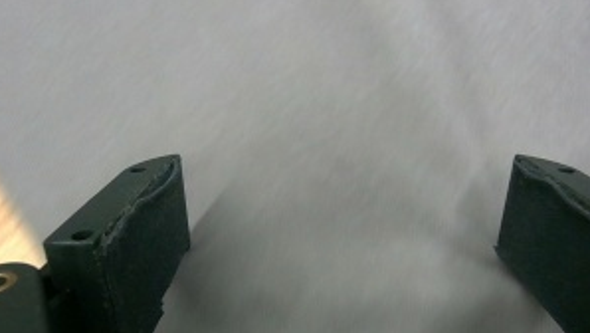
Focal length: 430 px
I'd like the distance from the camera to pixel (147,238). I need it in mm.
It's about 79 millimetres away.
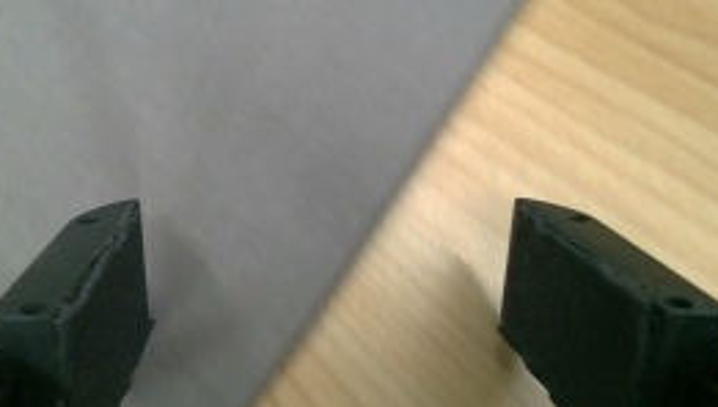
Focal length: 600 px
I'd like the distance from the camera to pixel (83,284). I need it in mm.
It's about 65 millimetres away.
